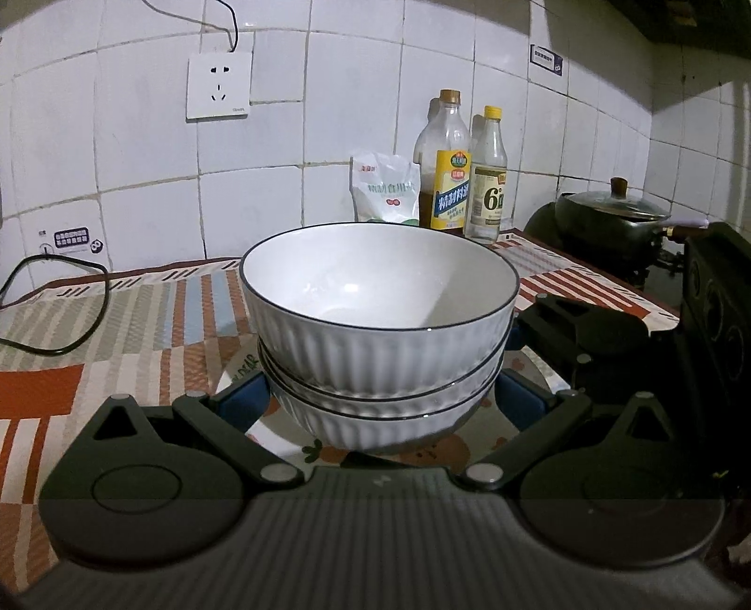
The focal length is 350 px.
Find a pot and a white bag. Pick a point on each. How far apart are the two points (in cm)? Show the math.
Pot: pixel (616, 227), depth ≈ 53.0 cm
White bag: pixel (384, 183), depth ≈ 52.8 cm
Offset across the image ≈ 43.2 cm
Depth offset = 53.0 − 52.8 = 0.2 cm
Distance = √(offset across the image² + depth offset²) = √(43.2² + 0.2²) = 43.2 cm
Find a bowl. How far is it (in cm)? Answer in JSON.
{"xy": [371, 310], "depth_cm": 19.7}
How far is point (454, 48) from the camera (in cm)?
49.1
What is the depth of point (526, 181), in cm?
69.2
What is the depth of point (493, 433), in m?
0.195
